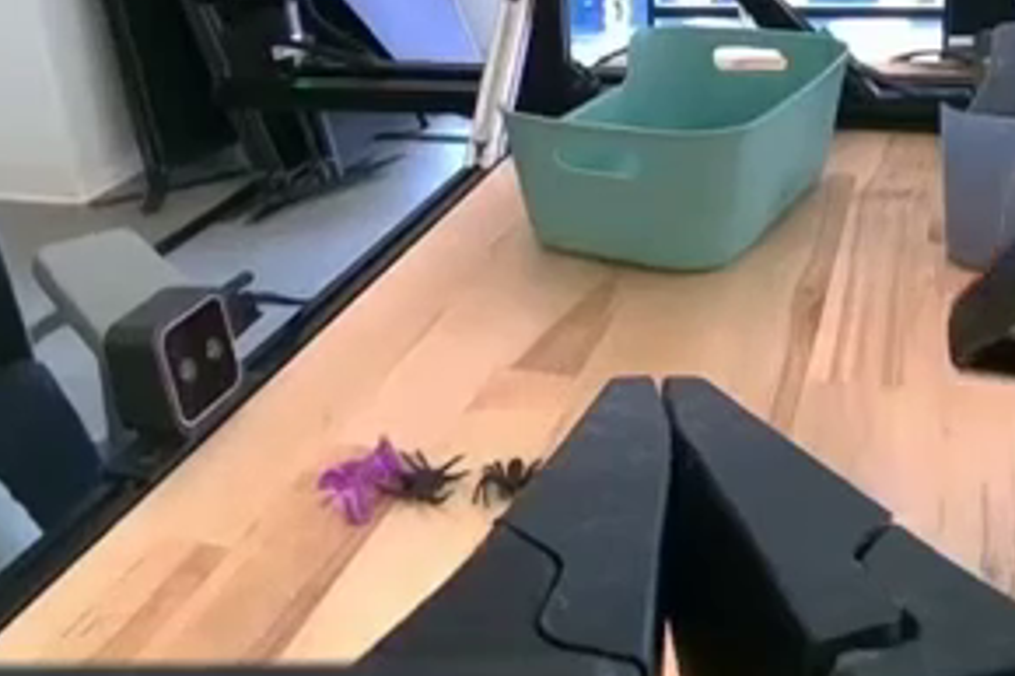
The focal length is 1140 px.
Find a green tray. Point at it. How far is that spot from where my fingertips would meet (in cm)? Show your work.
Where the fingertips would meet: pixel (672, 427), depth ≈ 10.9 cm
Green tray: pixel (663, 176), depth ≈ 54.5 cm
Ahead = object depth - fingertip depth = 54.5 - 10.9 = 43.6 cm
Right of the fingertips ≈ 3.8 cm
Down from the fingertips ≈ -4.5 cm
Straight-line distance = √(ahead² + right² + down²) = √(43.6² + 3.8² + (-4.5)²) = 44.0 cm
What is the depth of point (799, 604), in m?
0.064
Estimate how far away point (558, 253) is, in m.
0.602
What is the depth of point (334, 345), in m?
0.526
